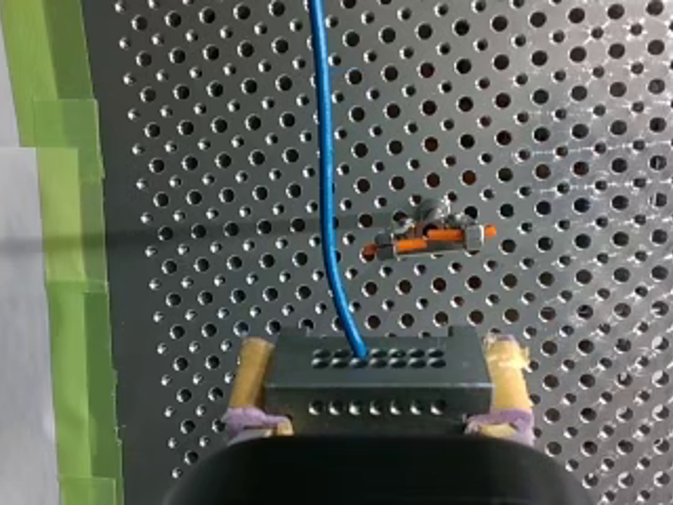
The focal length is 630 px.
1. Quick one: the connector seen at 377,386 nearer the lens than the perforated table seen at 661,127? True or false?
True.
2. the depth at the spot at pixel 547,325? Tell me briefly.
The z-distance from the camera to the spot at pixel 547,325 is 33.8 centimeters.
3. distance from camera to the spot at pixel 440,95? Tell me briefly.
From the viewpoint of this photo, the spot at pixel 440,95 is 33.6 centimeters away.
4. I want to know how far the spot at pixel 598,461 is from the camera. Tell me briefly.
From the lens, the spot at pixel 598,461 is about 34.1 centimeters away.
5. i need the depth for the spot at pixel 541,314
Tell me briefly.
The spot at pixel 541,314 has a depth from the camera of 34.3 centimeters.
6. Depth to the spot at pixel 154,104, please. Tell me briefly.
The spot at pixel 154,104 appears at a camera distance of 36.2 centimeters.
